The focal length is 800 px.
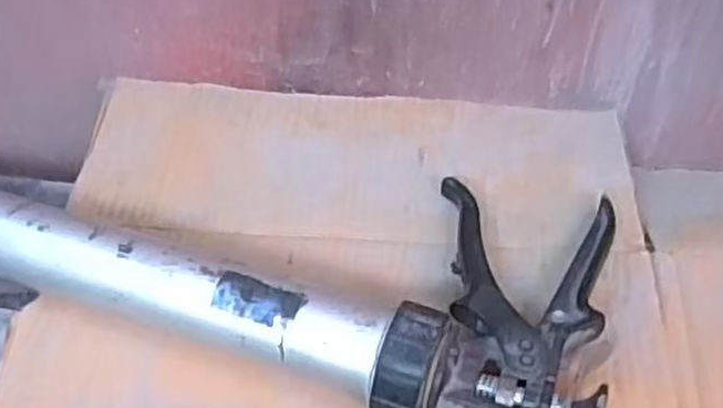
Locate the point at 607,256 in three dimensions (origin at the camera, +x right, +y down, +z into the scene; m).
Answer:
(0.159, 0.034, 0.521)

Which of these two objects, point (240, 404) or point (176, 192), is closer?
point (240, 404)

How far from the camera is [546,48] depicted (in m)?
0.58

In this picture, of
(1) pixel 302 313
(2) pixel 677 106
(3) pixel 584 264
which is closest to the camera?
(1) pixel 302 313

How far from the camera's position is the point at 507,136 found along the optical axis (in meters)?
0.60

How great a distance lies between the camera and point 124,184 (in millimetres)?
582

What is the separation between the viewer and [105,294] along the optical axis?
46.9 cm

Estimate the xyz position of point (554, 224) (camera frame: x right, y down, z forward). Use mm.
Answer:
(130, 14, 541)

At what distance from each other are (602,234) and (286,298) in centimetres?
21.1

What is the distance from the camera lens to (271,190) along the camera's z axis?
568 millimetres

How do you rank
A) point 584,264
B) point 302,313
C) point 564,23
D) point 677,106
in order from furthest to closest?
point 677,106, point 564,23, point 584,264, point 302,313

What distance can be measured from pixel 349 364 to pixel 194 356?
4.24 inches

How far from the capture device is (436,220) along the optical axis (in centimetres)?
54.9

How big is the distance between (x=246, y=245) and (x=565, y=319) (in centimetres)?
21.4

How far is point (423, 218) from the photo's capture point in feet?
1.81

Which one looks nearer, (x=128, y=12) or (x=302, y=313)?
(x=302, y=313)

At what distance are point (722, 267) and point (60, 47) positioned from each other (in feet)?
1.71

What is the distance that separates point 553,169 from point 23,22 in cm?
43.0

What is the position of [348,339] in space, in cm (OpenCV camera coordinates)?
(-0.7, 7.3, 43.4)

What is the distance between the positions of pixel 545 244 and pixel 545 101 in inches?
5.50

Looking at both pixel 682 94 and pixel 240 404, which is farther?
pixel 682 94

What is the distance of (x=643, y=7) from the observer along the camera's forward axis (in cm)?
54.9

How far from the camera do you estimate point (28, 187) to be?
586 millimetres
